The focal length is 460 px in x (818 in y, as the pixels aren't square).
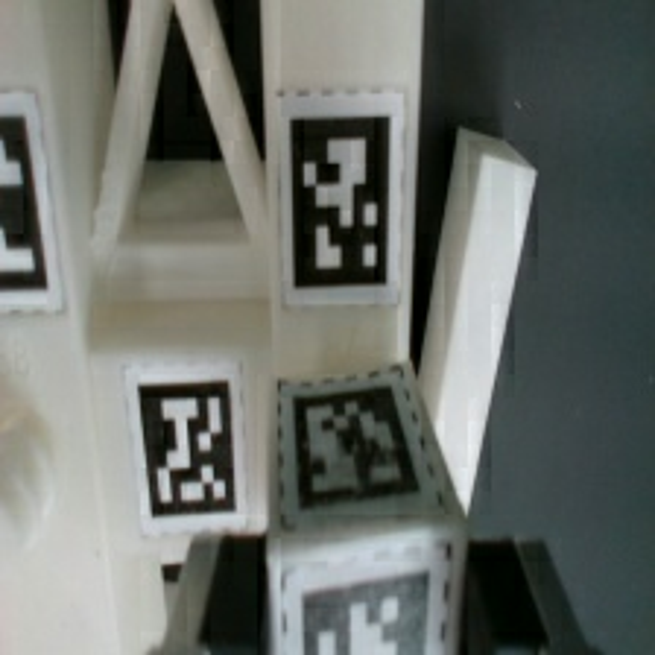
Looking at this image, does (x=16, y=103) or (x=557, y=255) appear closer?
(x=16, y=103)

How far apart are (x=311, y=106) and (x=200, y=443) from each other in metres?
0.051

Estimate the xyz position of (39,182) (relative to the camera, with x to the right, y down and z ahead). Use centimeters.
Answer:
(-5.8, -1.6, 9.2)

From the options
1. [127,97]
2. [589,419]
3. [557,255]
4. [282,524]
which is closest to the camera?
[282,524]

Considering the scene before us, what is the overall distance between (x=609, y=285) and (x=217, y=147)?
0.177m

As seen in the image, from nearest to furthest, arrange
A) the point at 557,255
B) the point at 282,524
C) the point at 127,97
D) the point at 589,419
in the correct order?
the point at 282,524, the point at 127,97, the point at 557,255, the point at 589,419

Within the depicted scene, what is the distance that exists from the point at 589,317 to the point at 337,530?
18.8 cm

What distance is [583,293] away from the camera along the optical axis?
21.2cm

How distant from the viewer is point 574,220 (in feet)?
0.666

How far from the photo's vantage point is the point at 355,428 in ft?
0.270

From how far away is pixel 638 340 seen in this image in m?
0.219

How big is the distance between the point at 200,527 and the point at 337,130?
6.4cm

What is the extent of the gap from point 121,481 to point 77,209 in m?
0.037

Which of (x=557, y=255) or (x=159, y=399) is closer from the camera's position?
(x=159, y=399)

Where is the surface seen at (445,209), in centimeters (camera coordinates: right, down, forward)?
(4.8, -2.7, 19.7)

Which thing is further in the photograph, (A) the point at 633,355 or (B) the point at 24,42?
(A) the point at 633,355

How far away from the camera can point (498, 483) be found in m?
0.233

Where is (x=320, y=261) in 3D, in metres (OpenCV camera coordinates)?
(-0.003, -0.007, 0.099)

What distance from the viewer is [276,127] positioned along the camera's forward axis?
0.300 ft

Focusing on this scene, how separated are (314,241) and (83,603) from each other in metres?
0.080

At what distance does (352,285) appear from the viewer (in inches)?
3.94

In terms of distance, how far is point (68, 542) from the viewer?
112 millimetres

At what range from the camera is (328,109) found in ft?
0.299
